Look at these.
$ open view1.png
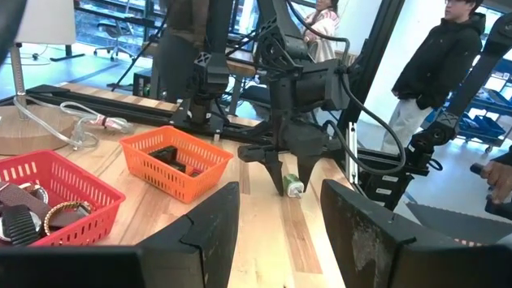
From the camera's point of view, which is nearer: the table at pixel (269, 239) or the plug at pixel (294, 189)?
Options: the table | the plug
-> the table
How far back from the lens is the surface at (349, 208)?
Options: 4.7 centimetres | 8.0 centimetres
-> 8.0 centimetres
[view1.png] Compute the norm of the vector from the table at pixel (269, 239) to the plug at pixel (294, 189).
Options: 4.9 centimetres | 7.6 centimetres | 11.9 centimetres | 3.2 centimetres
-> 11.9 centimetres
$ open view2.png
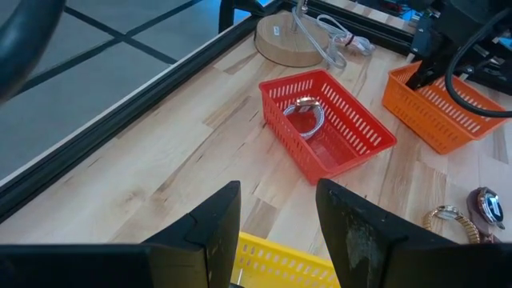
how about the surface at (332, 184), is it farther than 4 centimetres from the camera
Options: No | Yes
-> Yes
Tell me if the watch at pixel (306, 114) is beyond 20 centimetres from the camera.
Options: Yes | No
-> Yes
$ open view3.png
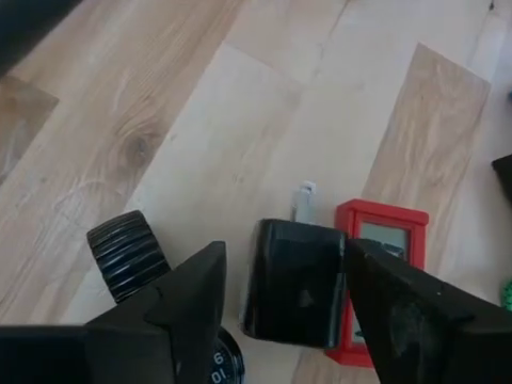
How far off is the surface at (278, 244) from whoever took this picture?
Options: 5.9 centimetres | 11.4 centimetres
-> 11.4 centimetres
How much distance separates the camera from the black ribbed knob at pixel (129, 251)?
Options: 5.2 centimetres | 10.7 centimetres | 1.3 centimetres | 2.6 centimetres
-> 10.7 centimetres
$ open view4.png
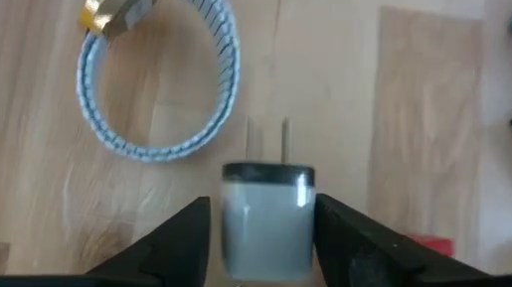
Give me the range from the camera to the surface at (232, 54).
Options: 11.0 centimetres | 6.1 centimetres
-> 11.0 centimetres
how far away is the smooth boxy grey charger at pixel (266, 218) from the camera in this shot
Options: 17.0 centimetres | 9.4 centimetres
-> 9.4 centimetres
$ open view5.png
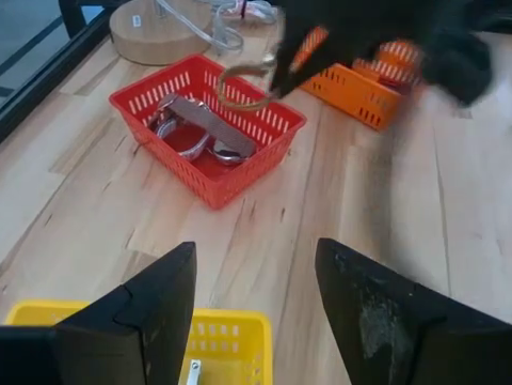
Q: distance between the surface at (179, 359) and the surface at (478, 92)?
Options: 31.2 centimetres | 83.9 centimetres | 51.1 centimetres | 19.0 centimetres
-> 19.0 centimetres
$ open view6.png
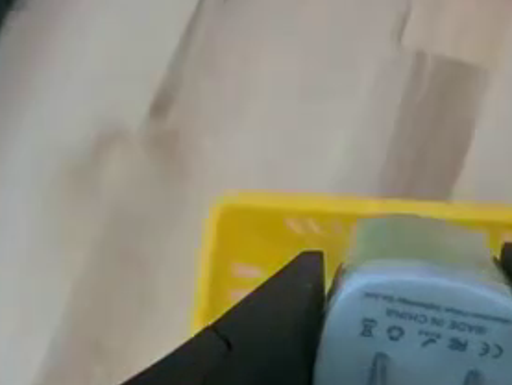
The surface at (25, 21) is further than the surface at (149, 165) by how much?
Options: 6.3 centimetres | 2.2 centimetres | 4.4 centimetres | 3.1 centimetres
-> 4.4 centimetres
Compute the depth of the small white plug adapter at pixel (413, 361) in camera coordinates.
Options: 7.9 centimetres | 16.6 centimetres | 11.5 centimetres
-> 7.9 centimetres
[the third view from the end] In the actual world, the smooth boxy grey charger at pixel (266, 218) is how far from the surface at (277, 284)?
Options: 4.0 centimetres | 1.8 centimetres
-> 4.0 centimetres
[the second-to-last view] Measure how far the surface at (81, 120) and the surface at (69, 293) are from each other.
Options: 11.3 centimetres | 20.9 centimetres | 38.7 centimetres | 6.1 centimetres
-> 20.9 centimetres
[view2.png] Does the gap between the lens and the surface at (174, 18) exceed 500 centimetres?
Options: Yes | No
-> No
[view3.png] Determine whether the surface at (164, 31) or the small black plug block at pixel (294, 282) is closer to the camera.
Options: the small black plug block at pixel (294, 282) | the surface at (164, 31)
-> the small black plug block at pixel (294, 282)
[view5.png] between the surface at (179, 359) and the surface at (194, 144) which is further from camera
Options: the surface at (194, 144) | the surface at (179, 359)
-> the surface at (194, 144)
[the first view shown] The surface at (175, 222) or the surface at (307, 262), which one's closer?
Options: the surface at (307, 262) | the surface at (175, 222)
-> the surface at (175, 222)
